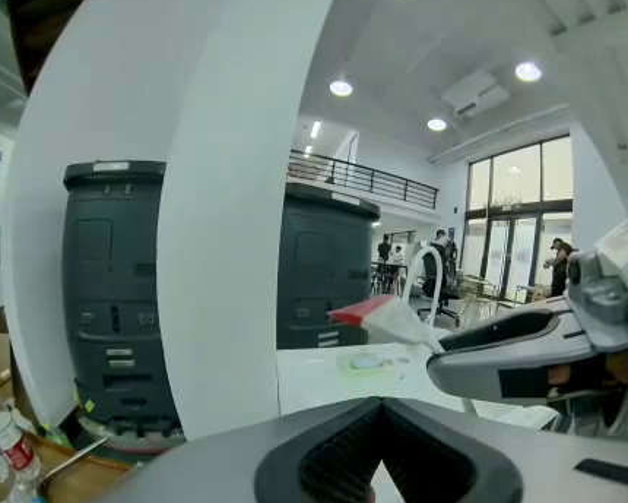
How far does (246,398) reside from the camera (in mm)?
378

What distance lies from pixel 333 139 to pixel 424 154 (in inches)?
110.69

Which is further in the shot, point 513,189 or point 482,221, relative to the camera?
point 482,221

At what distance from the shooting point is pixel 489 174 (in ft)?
16.24

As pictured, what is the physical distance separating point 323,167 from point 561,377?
6465 mm

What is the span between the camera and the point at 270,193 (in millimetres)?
385

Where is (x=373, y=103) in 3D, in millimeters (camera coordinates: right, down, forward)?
(1249, -3739, 5010)

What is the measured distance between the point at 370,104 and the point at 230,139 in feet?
19.81

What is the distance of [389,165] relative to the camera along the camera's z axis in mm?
6025

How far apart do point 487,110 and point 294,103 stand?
6433 mm

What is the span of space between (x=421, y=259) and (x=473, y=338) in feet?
1.26

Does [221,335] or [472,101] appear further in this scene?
[472,101]

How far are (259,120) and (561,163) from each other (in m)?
6.27

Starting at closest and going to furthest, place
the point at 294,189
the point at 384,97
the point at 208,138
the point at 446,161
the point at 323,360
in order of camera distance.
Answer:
the point at 208,138 < the point at 323,360 < the point at 294,189 < the point at 384,97 < the point at 446,161

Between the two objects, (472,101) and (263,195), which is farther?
(472,101)

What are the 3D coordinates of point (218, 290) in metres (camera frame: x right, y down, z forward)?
(-0.163, 0.061, 0.374)

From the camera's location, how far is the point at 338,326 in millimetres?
909

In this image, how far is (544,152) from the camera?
3363mm

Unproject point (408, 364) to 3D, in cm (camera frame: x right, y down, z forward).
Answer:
(26.8, 33.4, 55.0)

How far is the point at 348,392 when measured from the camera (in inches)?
16.63

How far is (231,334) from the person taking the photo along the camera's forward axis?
0.38 meters

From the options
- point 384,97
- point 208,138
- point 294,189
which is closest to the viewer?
point 208,138

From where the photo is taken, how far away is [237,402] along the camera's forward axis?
1.232 feet
